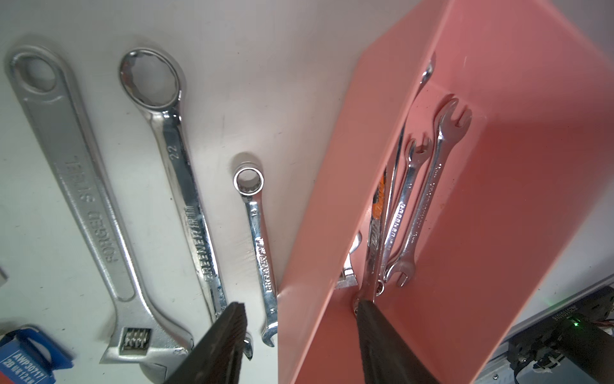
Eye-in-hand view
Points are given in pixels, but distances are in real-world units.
A straight line from the spot at (166, 326) to the spot at (457, 160) would be 29.2cm long.
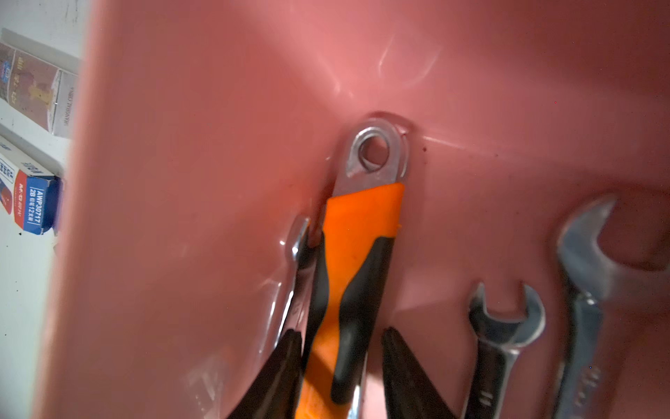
A straight line from the spot at (559, 394) to the spot at (590, 159) would be 7.2cm long.
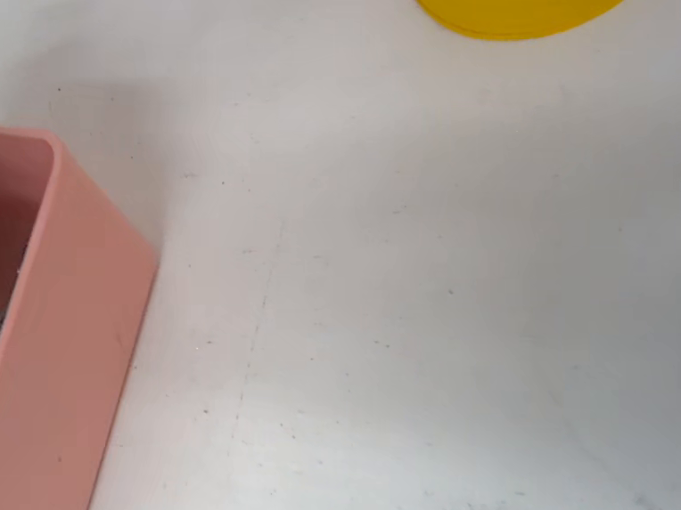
A straight line from the spot at (63, 481) to the spot at (447, 180) would be 17.6cm long.
